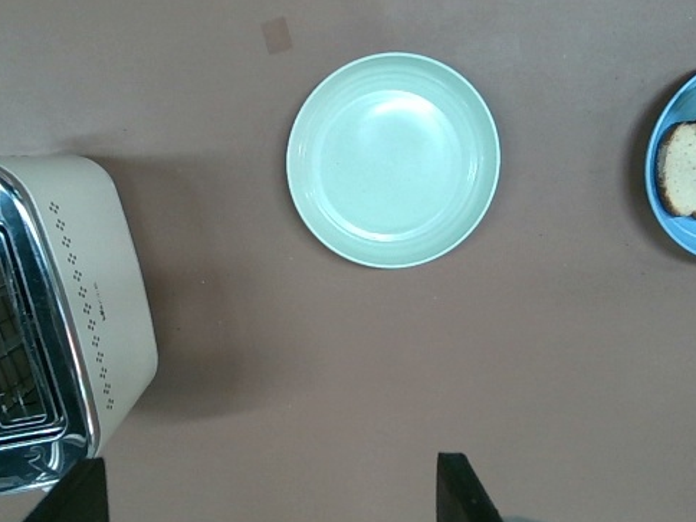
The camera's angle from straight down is 12°.
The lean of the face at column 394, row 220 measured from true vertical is 88°.
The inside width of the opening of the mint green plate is 18.5 centimetres.
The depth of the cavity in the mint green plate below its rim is 1.5 centimetres.
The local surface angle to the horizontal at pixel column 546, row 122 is 0°.
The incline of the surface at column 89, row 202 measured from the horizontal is 89°.
